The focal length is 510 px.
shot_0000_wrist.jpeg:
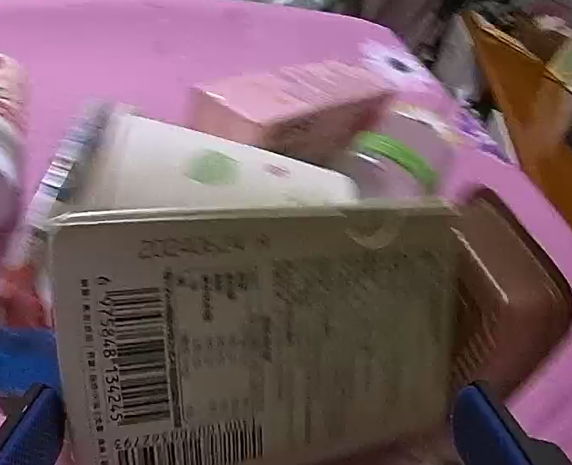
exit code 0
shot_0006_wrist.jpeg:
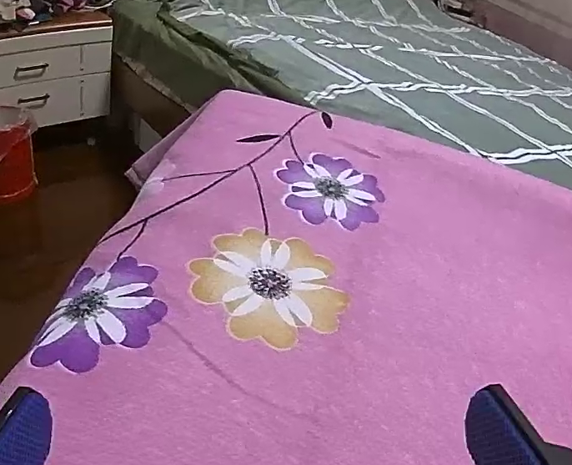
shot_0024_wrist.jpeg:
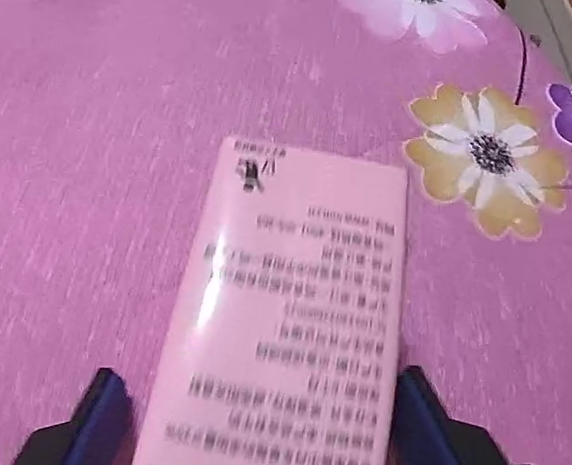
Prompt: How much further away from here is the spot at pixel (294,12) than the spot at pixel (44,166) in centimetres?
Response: Approximately 4.3 cm.

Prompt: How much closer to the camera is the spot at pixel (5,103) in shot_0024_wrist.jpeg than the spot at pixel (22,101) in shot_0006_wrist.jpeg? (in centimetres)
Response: 136.8 cm.

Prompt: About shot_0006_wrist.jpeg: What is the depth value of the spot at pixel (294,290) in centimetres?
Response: Approximately 23.6 cm.

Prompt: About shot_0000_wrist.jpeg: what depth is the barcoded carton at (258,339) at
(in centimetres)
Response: Approximately 11.8 cm.

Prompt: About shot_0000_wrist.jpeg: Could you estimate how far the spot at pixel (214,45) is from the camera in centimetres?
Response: Approximately 35.6 cm.

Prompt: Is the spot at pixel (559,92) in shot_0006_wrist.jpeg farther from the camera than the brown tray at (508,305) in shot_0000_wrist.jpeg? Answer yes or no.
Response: Yes.

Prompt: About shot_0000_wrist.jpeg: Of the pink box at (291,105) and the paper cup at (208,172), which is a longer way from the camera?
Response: The pink box.

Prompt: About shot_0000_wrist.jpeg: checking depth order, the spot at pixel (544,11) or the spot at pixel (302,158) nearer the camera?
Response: The spot at pixel (302,158).

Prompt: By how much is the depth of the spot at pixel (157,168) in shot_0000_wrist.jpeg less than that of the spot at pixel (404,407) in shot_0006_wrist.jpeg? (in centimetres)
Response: 3.6 cm.

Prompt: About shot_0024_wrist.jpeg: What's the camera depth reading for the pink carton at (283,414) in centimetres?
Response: Approximately 7.6 cm.

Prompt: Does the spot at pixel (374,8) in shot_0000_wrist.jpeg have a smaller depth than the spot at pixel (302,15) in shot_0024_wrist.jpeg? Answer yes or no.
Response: No.

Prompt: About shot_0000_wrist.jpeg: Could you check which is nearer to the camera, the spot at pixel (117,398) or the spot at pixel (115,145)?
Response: The spot at pixel (117,398).

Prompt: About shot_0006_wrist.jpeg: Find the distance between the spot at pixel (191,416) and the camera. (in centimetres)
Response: Approximately 17.3 cm.

